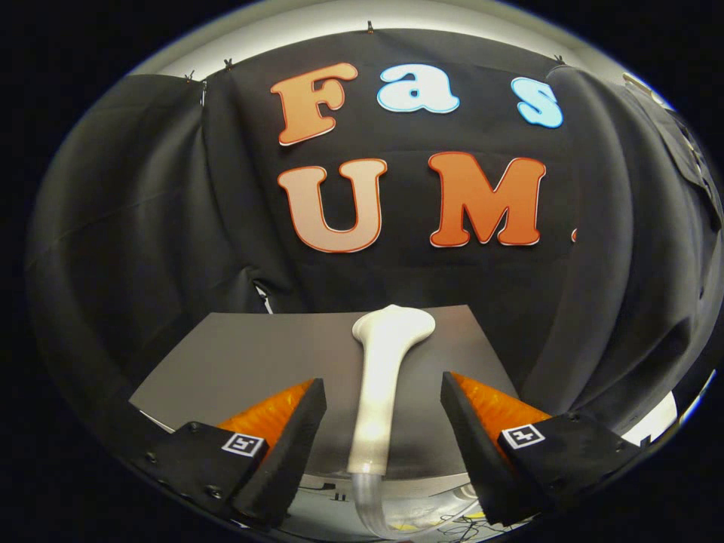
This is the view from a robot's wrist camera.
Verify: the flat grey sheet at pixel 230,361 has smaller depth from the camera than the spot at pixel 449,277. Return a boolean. True
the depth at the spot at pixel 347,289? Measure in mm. Roughly 896 mm.
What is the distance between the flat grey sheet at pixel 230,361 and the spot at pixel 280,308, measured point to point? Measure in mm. 772 mm or so.
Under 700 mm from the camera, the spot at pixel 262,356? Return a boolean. True
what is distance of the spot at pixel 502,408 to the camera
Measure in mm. 85 mm or so.
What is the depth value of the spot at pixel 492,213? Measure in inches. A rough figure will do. 25 in or so.
